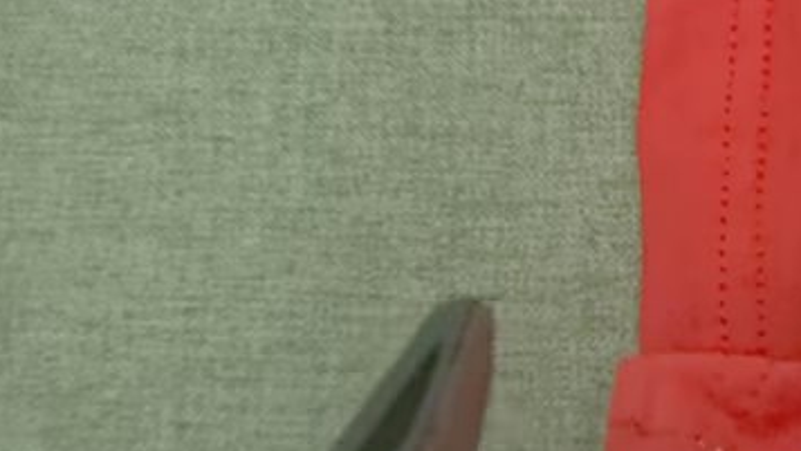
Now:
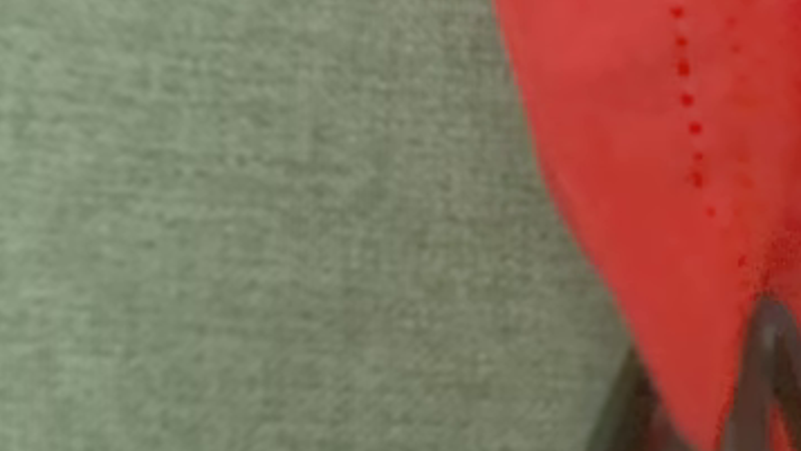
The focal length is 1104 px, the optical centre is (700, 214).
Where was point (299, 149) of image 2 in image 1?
out of view
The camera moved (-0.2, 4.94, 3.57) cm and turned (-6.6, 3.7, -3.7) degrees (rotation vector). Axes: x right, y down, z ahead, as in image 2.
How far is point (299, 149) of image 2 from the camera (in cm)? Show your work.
In image 1: out of view, so can't triangulate
Depth by eye ≈ 9.5 cm
